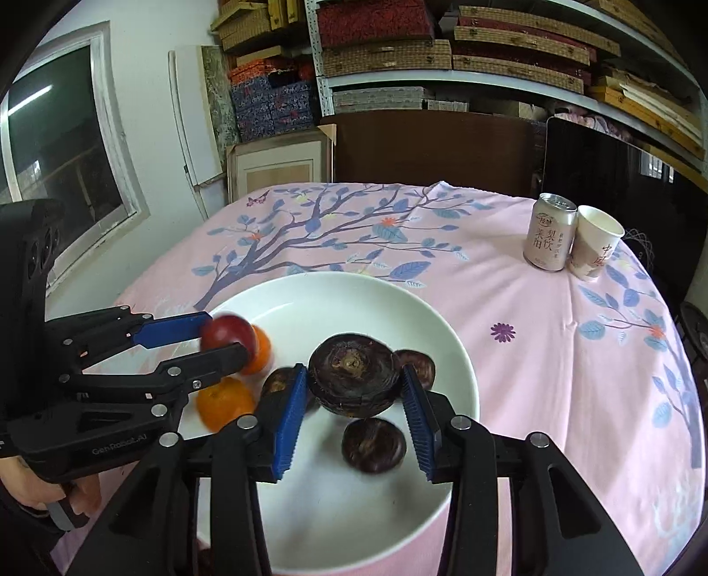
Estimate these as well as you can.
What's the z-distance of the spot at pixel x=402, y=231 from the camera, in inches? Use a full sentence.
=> The spot at pixel x=402, y=231 is at a depth of 15.3 in.
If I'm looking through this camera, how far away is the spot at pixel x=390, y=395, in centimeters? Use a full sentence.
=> Along the camera's viewing axis, the spot at pixel x=390, y=395 is 10.8 cm out.
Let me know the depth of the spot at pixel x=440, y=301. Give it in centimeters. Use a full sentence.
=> The range from the camera to the spot at pixel x=440, y=301 is 27.5 cm.
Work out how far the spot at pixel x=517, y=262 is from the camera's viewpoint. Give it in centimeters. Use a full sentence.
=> The spot at pixel x=517, y=262 appears at a camera distance of 31.1 cm.
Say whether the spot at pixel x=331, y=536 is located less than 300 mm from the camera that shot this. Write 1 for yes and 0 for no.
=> 1
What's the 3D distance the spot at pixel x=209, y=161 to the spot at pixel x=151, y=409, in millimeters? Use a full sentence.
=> The spot at pixel x=209, y=161 and the spot at pixel x=151, y=409 sit about 1550 mm from each other.
